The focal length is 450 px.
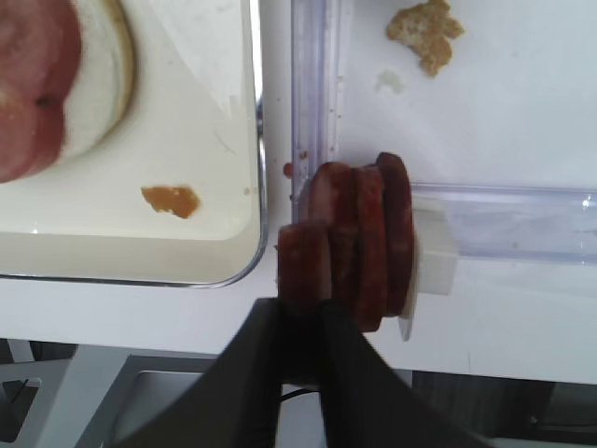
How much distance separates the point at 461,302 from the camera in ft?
0.714

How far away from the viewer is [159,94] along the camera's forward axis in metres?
0.187

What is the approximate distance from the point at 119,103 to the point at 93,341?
0.142 m

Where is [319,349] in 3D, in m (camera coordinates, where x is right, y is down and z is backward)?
(0.004, 0.033, -0.108)

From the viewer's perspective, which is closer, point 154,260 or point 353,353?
point 353,353

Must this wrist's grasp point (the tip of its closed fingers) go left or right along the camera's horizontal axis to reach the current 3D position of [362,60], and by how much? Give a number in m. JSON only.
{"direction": "right", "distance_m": 0.024}

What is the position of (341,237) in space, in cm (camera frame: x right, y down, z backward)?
(1.3, 0.9, -14.1)

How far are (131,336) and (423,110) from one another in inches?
7.43

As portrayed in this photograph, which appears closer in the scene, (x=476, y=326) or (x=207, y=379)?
(x=207, y=379)

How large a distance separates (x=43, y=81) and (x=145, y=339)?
142 mm

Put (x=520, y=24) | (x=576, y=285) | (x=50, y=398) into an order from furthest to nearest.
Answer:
(x=50, y=398) → (x=576, y=285) → (x=520, y=24)

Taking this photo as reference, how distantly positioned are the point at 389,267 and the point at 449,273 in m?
0.030

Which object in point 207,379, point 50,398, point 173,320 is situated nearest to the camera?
point 207,379

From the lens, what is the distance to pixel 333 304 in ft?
0.365

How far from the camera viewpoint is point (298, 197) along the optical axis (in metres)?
0.202

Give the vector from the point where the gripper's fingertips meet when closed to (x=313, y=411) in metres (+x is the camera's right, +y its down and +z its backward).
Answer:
(0.012, 0.156, -0.312)

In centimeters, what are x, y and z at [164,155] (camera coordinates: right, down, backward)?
(-5.9, -2.4, -19.8)

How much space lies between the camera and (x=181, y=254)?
0.688 ft

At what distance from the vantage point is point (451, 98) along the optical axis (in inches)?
7.04

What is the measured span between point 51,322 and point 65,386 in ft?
0.955

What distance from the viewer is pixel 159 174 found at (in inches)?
7.96

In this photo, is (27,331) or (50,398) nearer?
(27,331)

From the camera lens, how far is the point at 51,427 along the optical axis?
1.492 feet

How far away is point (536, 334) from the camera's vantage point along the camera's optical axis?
0.221 m

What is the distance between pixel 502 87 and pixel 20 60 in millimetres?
177

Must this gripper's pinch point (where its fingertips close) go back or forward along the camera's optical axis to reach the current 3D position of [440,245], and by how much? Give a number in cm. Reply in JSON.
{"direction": "forward", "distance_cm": 3.6}

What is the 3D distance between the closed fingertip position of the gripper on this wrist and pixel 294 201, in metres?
0.093
